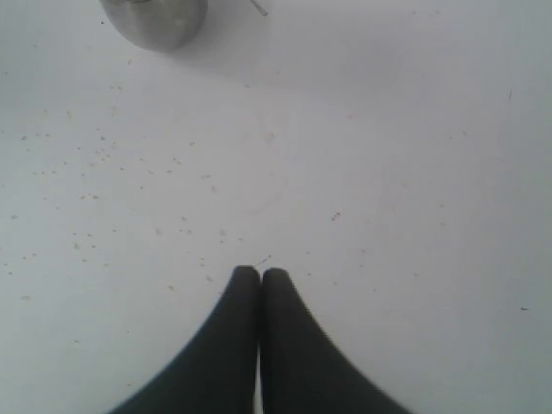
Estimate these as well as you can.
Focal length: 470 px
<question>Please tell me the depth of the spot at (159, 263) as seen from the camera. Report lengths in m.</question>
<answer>roughly 0.364 meters</answer>
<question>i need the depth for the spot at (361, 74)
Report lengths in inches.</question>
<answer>roughly 15.4 inches</answer>
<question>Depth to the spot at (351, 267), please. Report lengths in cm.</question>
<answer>roughly 35.8 centimeters</answer>
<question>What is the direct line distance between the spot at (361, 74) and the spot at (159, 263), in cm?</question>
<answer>roughly 22.2 centimeters</answer>
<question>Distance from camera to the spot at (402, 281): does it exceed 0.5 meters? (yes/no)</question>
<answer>no</answer>
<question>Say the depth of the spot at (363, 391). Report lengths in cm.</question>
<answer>roughly 7.0 centimeters</answer>
